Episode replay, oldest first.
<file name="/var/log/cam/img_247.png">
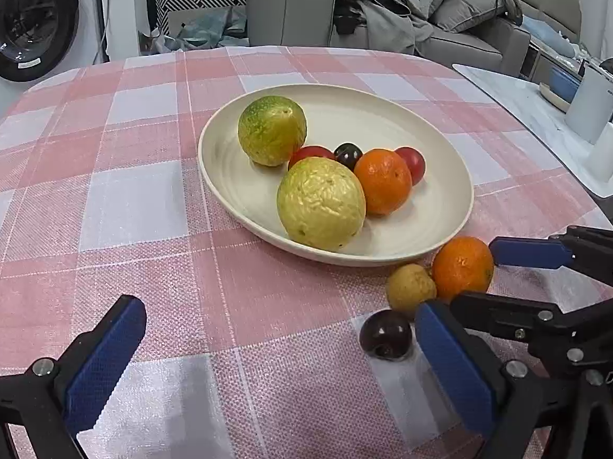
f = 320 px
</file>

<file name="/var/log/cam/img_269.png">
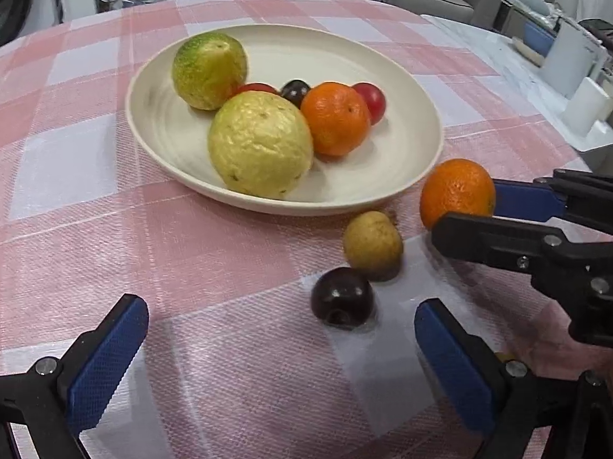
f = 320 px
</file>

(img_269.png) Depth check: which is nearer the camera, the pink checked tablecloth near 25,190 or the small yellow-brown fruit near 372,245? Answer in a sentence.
Of the pink checked tablecloth near 25,190 and the small yellow-brown fruit near 372,245, the one in front from the camera's view is the small yellow-brown fruit.
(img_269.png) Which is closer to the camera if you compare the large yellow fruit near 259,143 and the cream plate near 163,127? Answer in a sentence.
Between the cream plate near 163,127 and the large yellow fruit near 259,143, the nearer to the camera turns out to be the large yellow fruit.
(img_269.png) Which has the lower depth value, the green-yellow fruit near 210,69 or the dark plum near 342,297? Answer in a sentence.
In the comparison between the green-yellow fruit near 210,69 and the dark plum near 342,297, the closer to the camera is the dark plum.
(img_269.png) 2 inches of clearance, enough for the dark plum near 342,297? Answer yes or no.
Yes
